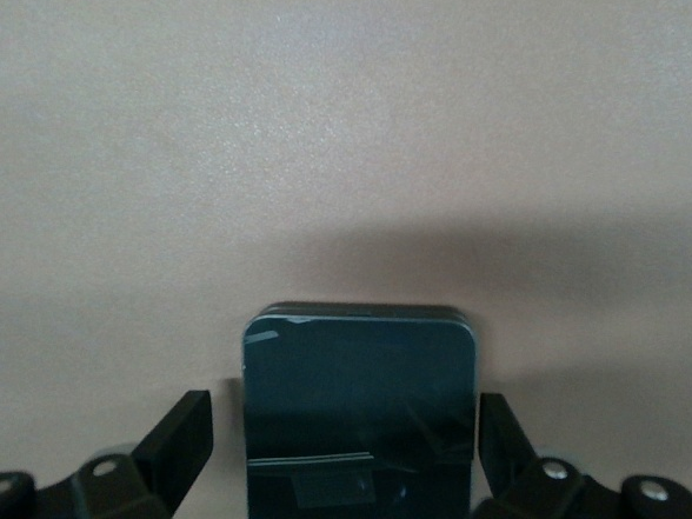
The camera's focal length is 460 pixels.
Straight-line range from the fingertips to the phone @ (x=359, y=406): 1.0 in.
